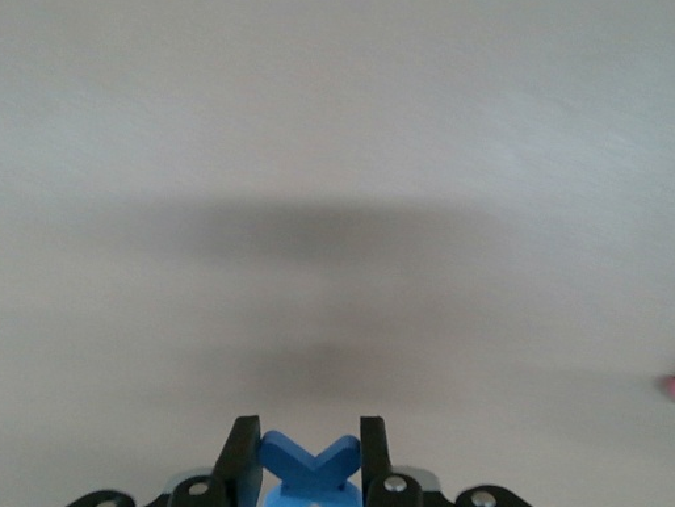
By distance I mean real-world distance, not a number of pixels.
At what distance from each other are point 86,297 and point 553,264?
251mm

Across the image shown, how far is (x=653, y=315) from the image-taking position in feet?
0.744

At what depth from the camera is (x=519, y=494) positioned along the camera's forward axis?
25.0cm

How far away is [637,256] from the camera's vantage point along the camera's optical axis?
22.5 cm

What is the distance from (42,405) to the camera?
12.07 inches

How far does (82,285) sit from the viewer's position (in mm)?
290

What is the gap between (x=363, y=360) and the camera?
25.9 cm

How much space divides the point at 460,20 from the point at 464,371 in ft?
0.540

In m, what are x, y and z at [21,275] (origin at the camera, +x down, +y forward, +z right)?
(0.013, 0.298, -0.185)

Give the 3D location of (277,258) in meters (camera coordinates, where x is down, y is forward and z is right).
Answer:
(0.002, 0.262, -0.031)

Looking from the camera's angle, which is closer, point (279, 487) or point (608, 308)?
point (279, 487)

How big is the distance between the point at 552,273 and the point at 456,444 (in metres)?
0.098

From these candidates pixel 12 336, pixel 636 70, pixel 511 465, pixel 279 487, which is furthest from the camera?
pixel 12 336

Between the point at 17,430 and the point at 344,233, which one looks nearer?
the point at 344,233

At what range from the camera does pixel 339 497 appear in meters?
0.145

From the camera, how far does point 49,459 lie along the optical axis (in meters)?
0.311

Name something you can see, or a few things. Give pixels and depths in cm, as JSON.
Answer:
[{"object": "blue X-shaped letter", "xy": [309, 476], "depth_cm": 14.5}]

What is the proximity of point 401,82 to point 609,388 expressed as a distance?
17.4 cm
